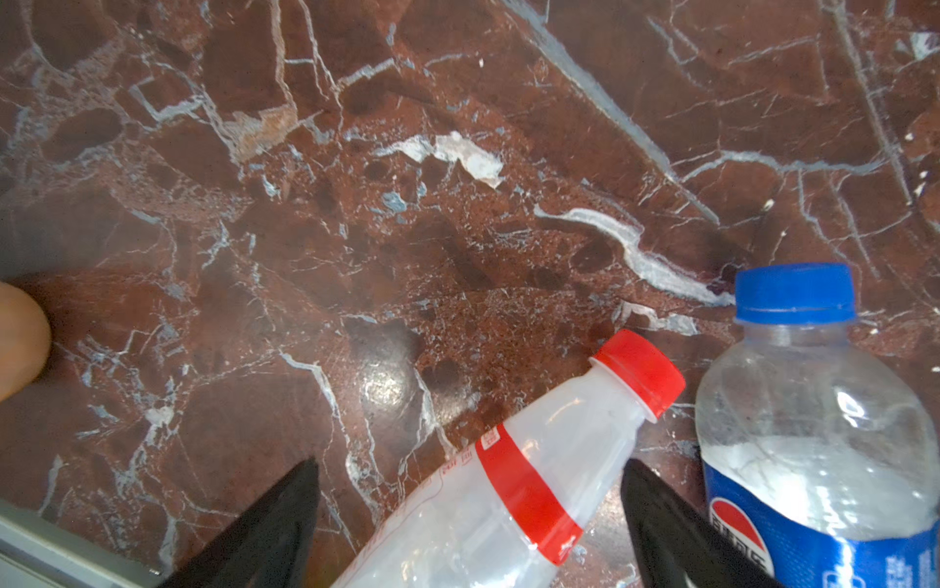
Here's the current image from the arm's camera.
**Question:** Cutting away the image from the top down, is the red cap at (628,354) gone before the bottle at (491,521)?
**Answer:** yes

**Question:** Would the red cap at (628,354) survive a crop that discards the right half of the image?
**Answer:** no

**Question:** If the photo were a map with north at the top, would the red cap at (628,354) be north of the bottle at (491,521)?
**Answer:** yes

